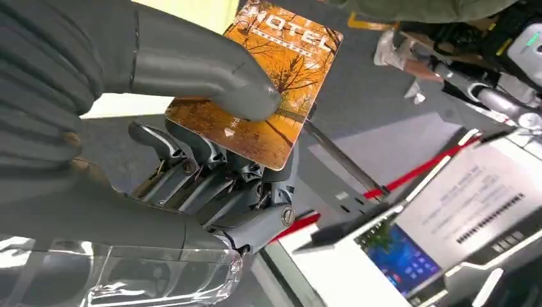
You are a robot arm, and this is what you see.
- camera range to the surface at (387, 47): 6.5 ft
